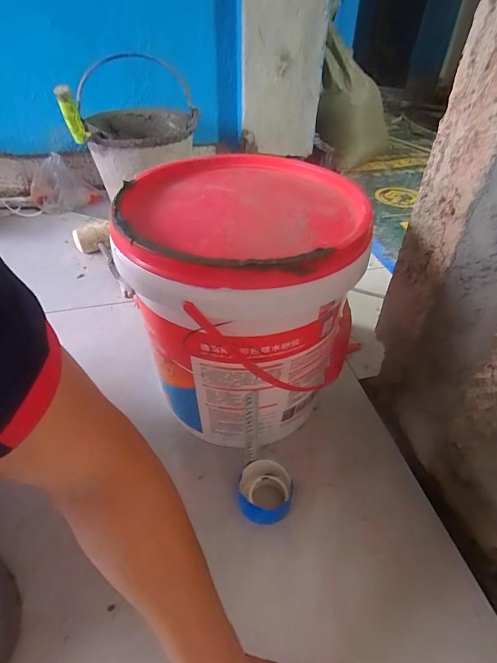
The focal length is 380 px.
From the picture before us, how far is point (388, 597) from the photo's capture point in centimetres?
45.9

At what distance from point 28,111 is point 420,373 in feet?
4.061

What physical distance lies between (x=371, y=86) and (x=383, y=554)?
1297 mm

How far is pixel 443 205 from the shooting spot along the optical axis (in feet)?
1.365

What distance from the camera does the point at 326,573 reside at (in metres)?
0.481

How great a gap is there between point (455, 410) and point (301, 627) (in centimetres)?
31.5

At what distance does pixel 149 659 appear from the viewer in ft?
1.330

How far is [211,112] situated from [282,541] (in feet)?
3.905

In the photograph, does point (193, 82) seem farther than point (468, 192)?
Yes

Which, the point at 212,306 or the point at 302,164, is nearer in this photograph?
the point at 212,306

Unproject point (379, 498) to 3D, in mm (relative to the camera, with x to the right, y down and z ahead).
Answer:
(186, 236, 533)

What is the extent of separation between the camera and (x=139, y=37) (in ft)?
3.475

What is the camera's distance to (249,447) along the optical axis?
1.660ft

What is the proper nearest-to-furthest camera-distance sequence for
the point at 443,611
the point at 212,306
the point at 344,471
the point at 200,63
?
the point at 212,306 → the point at 443,611 → the point at 344,471 → the point at 200,63

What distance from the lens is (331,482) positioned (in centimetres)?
55.1

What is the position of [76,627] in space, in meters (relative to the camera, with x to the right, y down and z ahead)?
(-0.196, 0.337, 0.427)

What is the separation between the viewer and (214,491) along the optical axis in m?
0.556

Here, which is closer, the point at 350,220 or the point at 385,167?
the point at 350,220

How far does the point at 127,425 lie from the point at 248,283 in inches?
6.34

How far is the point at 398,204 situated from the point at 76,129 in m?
0.965

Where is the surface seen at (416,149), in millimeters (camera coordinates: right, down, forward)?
(696, -752, 1553)

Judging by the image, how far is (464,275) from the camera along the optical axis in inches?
15.96

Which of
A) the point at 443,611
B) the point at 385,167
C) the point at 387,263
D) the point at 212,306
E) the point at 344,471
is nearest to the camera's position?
the point at 212,306
